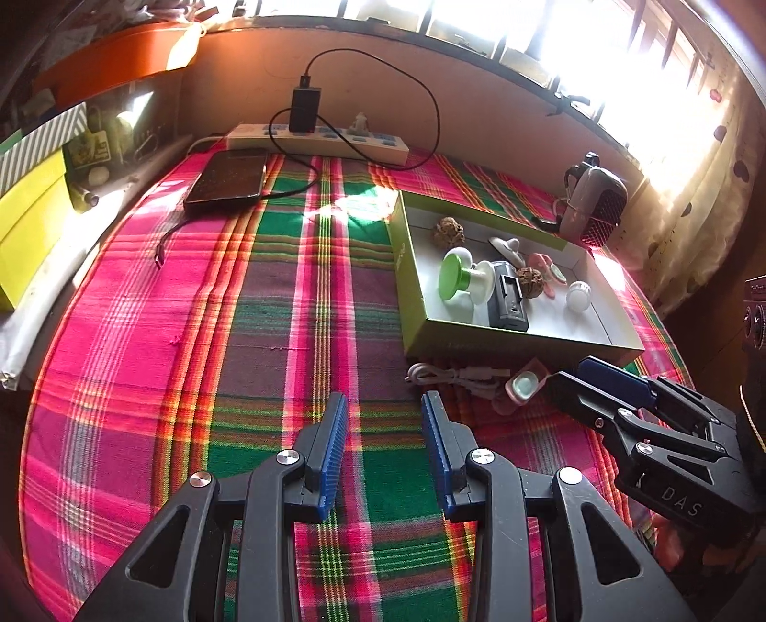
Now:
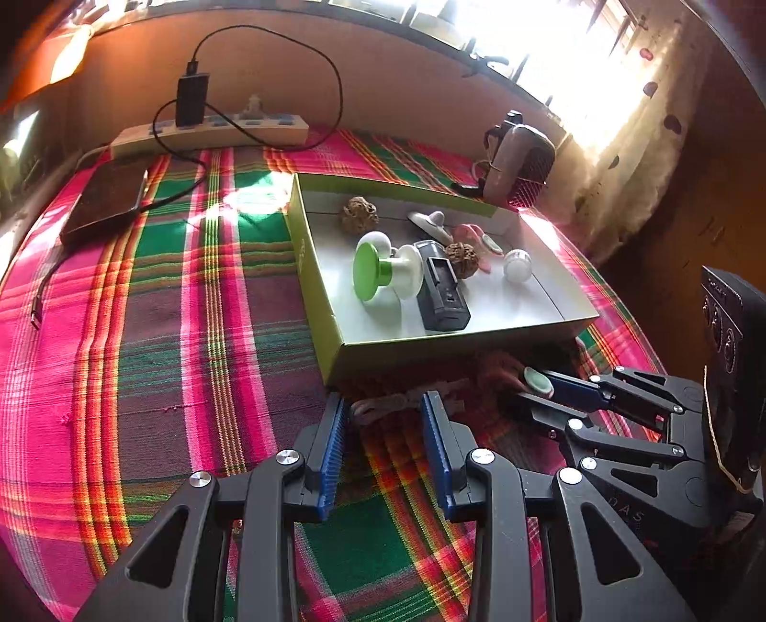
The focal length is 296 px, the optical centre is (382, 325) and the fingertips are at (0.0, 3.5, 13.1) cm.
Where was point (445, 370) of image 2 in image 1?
[502, 362]
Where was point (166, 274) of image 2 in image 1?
[285, 252]
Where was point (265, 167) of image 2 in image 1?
[370, 180]
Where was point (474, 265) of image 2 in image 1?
[539, 288]
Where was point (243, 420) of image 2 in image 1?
[336, 367]
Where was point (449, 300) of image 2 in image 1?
[513, 310]
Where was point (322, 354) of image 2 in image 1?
[407, 332]
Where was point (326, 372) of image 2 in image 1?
[408, 345]
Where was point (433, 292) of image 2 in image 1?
[501, 301]
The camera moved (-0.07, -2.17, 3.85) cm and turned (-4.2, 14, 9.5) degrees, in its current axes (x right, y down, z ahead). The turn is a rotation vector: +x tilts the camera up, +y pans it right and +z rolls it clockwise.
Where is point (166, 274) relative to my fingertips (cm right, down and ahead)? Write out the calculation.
In image 1: (285, 252)
Lens distortion: too large to triangulate
Depth ≈ 14.0 cm
Right of the camera ≈ -12.9 cm
Down from the camera ≈ -3.0 cm
Offset = (right, down, depth) - fingertips = (-12.9, -3.0, 14.0) - (0.0, 3.5, 13.1) = (-12.9, -6.5, 0.9) cm
Between the fingers? no
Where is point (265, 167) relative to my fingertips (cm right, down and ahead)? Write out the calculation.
In image 1: (370, 180)
Lens distortion: too large to triangulate
Depth ≈ 24.8 cm
Right of the camera ≈ -11.7 cm
Down from the camera ≈ -15.8 cm
Offset = (right, down, depth) - fingertips = (-11.7, -15.8, 24.8) - (0.0, 3.5, 13.1) = (-11.7, -19.3, 11.7) cm
Between the fingers? no
